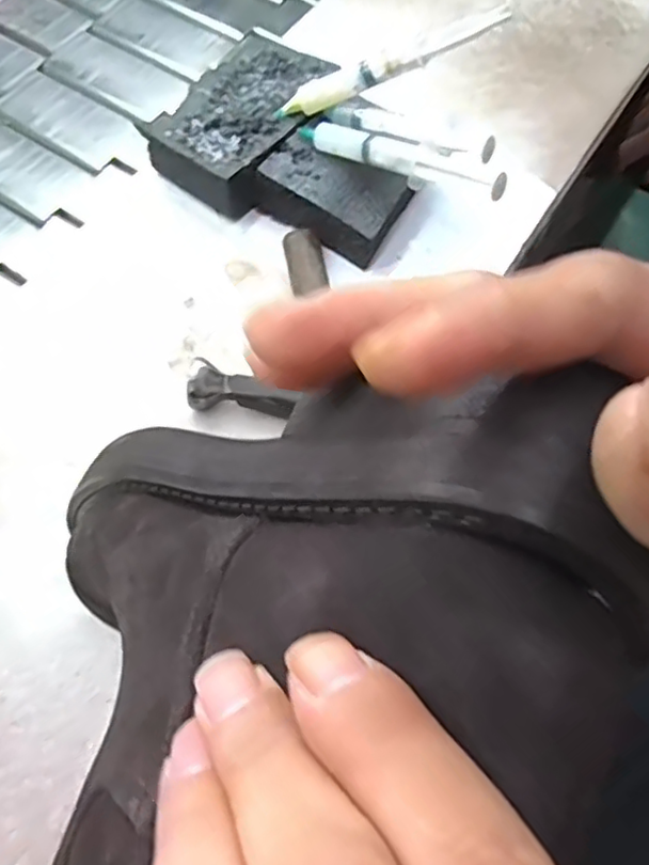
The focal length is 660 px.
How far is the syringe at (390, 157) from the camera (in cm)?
39.4
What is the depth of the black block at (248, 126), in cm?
45.3
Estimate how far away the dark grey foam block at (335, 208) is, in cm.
42.8
